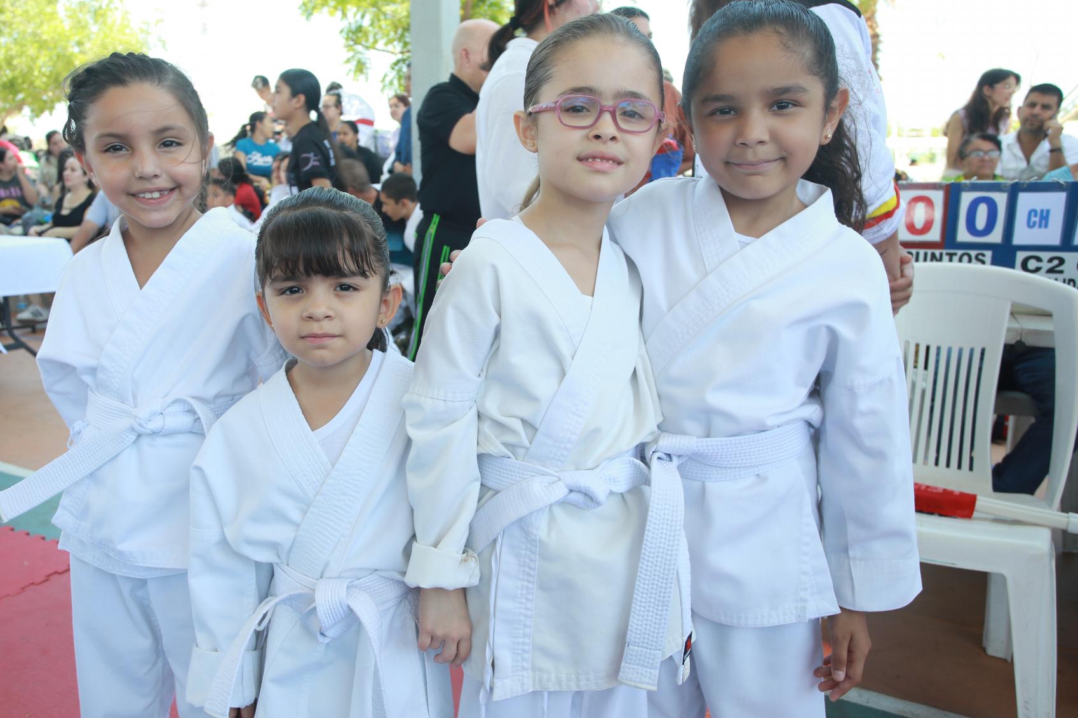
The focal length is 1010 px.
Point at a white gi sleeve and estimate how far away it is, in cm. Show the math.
Position in the image: (866, 460)
Opposite edges: (863, 267), (873, 610)
Span in pixels = sqrt((873 - 863)^2 + (610 - 267)^2) = 343 px
True span ≈ 35.9 cm
Depth = focal length * true span / span in pixels = 1010 * 35.9 / 343 = 105.7 cm
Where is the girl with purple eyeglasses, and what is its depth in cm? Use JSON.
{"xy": [556, 452], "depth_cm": 104.0}
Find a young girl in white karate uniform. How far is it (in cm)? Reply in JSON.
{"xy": [773, 388], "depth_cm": 105.2}
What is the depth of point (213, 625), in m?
1.103
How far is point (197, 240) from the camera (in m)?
1.235
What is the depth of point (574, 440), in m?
1.038
